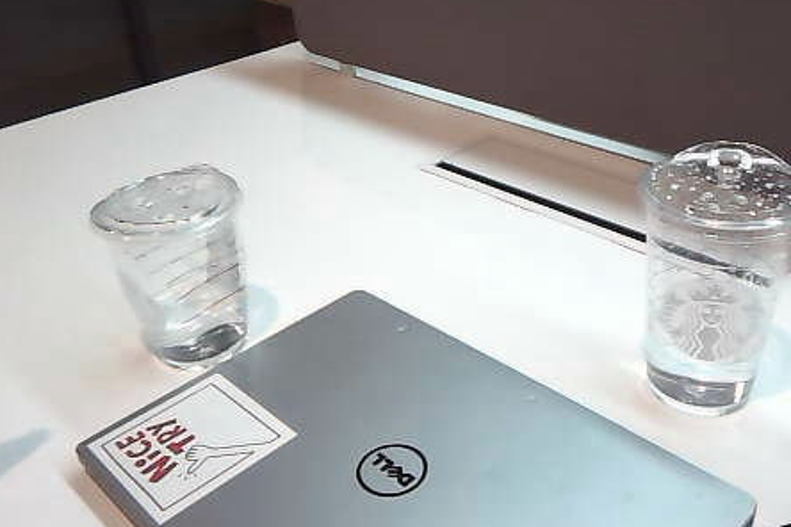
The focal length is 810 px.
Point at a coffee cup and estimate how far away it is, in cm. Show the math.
Position in the image: (177, 266)
Opposite edges: (126, 294), (240, 242)
Apparent span = sqrt((240 - 126)^2 + (294 - 242)^2) = 125 px
Physical span ≈ 8.3 cm
Depth = focal length * physical span / apparent span = 810 * 8.3 / 125 = 53.8 cm
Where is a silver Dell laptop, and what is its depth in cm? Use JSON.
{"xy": [440, 490], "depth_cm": 44.1}
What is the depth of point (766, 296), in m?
0.466
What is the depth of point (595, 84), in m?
0.828
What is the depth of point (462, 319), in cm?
61.4
